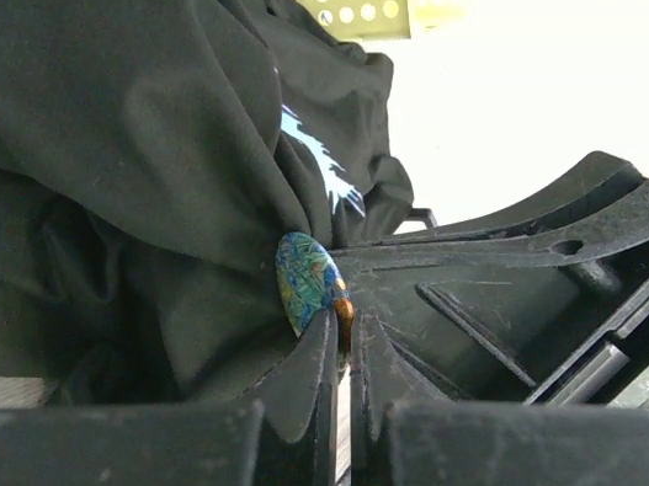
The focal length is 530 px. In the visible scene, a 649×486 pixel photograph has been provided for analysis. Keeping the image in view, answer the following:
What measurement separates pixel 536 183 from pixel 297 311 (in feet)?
2.220

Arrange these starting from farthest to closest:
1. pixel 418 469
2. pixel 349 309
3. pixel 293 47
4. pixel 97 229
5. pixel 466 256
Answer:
pixel 293 47 > pixel 97 229 > pixel 466 256 > pixel 349 309 > pixel 418 469

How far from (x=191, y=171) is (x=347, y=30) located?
0.245 meters

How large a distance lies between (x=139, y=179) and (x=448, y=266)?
9.2cm

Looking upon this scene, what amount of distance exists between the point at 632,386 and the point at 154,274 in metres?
0.147

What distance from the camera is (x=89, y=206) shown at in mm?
150

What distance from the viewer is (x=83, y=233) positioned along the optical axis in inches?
7.13

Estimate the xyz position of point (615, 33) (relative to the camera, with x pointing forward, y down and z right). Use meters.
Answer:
(0.670, -0.271, 0.376)

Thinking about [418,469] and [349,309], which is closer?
[418,469]

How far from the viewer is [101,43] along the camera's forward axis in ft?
0.465

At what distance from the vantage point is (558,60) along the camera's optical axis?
0.703 meters

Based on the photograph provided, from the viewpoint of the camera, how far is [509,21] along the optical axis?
2.359 feet

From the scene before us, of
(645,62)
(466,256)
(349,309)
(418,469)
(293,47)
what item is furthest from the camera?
(645,62)

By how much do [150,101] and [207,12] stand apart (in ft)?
0.109

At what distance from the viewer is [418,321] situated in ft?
0.549

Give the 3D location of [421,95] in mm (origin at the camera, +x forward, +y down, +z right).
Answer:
(664, -185, 123)

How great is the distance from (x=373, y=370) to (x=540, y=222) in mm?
112

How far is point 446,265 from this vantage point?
160 mm

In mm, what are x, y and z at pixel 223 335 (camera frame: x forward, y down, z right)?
(160, 28, -30)

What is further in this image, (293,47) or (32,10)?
(293,47)

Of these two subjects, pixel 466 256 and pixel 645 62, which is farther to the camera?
pixel 645 62

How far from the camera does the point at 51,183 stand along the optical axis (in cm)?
14.9

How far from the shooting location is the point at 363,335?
11.6 centimetres
